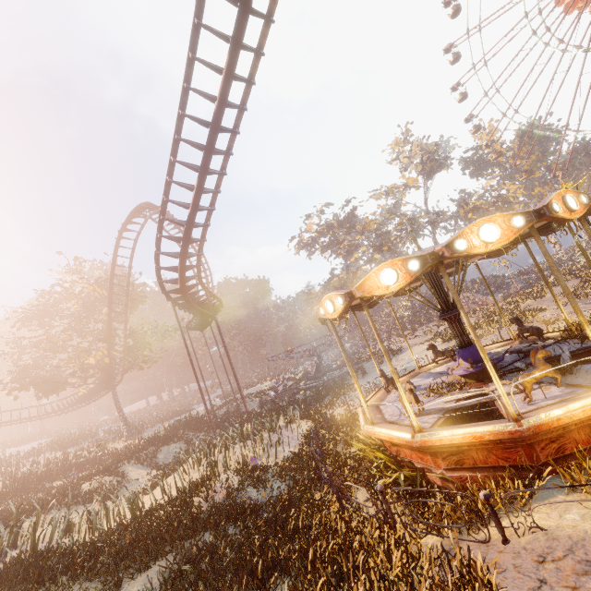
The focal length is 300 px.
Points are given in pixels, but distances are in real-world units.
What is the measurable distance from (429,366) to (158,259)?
13.9m

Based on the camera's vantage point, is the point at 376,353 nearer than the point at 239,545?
No

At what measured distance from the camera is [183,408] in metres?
51.6

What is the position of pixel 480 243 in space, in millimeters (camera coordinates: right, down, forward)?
(3630, -1023, 5793)

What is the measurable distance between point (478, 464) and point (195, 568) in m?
6.09

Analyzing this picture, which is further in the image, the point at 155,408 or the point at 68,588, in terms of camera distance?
the point at 155,408

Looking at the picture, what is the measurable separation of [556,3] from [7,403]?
118 metres

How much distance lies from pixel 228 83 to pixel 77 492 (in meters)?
21.6

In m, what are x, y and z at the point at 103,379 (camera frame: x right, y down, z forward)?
(-22.07, 9.73, 34.03)

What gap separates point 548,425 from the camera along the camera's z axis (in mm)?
5258

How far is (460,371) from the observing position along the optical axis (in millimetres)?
8688

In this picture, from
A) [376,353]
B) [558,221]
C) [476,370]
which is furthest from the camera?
[376,353]

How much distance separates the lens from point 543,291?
1054 inches

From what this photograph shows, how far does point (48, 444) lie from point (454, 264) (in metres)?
47.7

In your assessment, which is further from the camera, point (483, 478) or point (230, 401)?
point (230, 401)

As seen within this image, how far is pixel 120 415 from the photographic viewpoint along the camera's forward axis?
108 feet

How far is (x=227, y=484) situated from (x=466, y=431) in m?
8.09

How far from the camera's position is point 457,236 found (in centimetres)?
587

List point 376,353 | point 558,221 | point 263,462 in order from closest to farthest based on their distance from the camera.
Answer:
point 558,221, point 263,462, point 376,353

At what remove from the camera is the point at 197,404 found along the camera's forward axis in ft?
186

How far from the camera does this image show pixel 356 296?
7062 millimetres

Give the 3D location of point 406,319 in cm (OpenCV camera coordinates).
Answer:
(1916, 421, 5088)

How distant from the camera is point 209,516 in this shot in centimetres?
844
